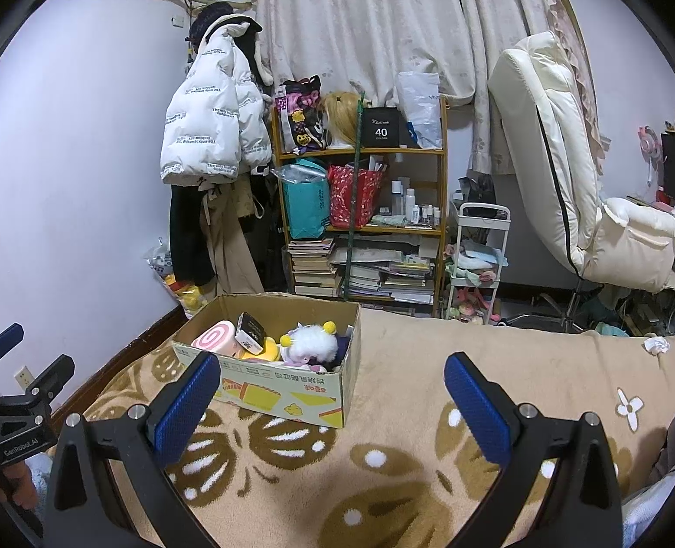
(1) Is the point at x=155, y=163 further away from the camera than the plush toys near x=310, y=346?
Solution: Yes.
(2) Guess how far the point at x=474, y=476 is from the lens.
Solution: 222 millimetres.
(3) whether the point at x=542, y=384 is farther from the viewer than the point at x=131, y=301
Solution: No.
(4) Is the distance from the camera to the point at x=384, y=476 greater than the distance to the point at x=147, y=263?
Solution: No.
(5) I want to know how far the point at x=244, y=184 is from the camera.
Solution: 1101 millimetres.
